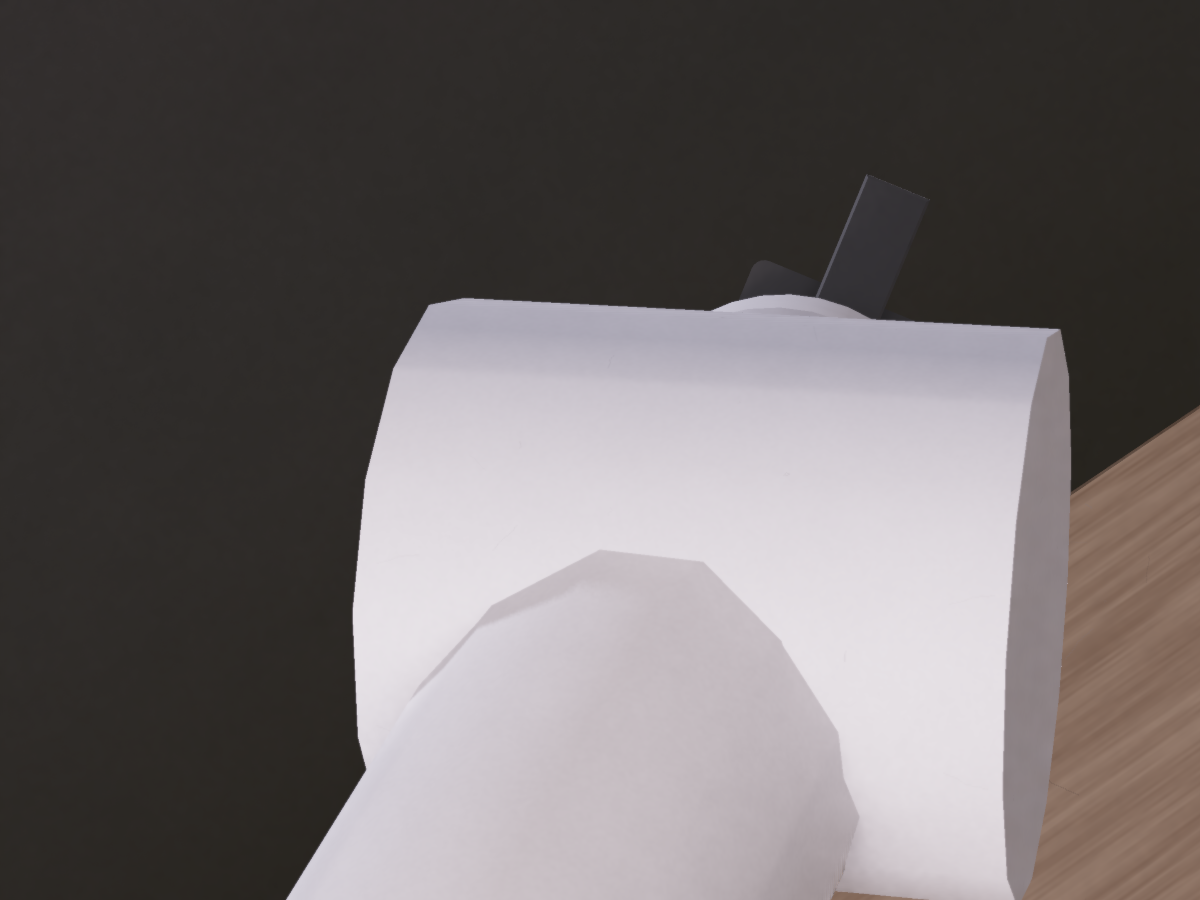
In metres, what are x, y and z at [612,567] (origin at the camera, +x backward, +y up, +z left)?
(-0.392, -0.014, -0.001)

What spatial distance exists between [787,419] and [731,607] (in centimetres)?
2.5

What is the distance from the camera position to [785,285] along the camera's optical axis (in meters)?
0.61

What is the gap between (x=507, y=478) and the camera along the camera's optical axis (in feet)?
1.31

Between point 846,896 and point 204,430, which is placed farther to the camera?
point 204,430

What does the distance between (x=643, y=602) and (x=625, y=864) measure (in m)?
0.04

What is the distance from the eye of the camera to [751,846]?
37.4 centimetres

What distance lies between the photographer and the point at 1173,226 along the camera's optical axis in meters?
1.44

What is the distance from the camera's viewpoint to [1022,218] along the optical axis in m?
1.37

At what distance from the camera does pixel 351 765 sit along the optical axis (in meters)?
1.35

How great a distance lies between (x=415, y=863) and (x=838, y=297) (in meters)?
0.26

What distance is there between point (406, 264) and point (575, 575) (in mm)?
771

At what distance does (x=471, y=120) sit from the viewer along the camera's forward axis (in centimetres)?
112.4

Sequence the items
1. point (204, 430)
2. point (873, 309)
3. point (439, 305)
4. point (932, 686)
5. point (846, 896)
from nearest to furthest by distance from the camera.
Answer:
point (932, 686), point (439, 305), point (873, 309), point (846, 896), point (204, 430)

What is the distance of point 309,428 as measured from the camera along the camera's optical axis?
1.19 metres

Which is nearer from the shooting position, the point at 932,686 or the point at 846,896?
the point at 932,686

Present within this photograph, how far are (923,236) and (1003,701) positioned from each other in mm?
960

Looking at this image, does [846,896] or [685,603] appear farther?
[846,896]

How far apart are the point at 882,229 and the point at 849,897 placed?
0.39 m

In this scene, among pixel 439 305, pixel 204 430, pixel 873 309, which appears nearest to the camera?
pixel 439 305

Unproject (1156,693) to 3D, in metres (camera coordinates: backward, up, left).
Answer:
(-0.971, -0.072, -0.164)

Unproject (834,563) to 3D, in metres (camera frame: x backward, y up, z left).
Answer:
(-0.388, -0.013, -0.028)

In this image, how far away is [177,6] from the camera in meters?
1.01
